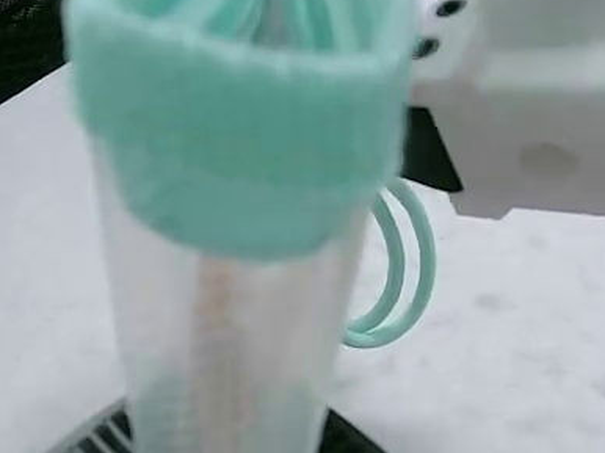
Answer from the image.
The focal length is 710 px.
depth reading for point (x=579, y=195)	123 millimetres
point (x=502, y=36) range from camera	117 millimetres
point (x=445, y=25) camera depth	122 millimetres
farther from lens, point (x=601, y=373) or point (x=532, y=11)	point (x=601, y=373)
distance camera to point (x=398, y=409)	238 millimetres
camera range to point (x=582, y=160)	117 millimetres
est. distance point (x=582, y=160) to point (x=579, y=195)	8 millimetres
Distance (point (x=445, y=25), point (x=532, y=11))	14 millimetres
